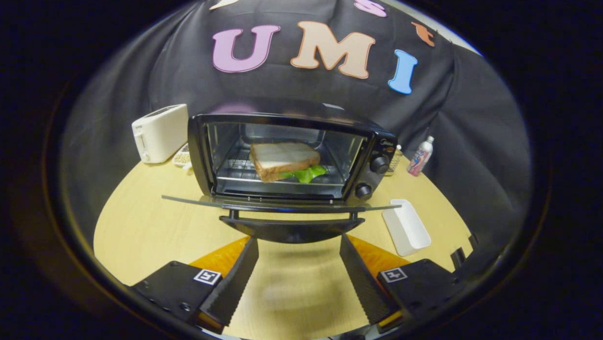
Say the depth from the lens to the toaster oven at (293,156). 27.3 centimetres
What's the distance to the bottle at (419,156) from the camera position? 51.1 centimetres
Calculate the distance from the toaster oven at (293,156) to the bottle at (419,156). 54.2 centimetres
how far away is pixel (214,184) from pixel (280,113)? 17.6 centimetres
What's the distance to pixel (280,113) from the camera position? 20.4 centimetres
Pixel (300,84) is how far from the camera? 58.9 centimetres
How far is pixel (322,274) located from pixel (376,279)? 16.5 centimetres
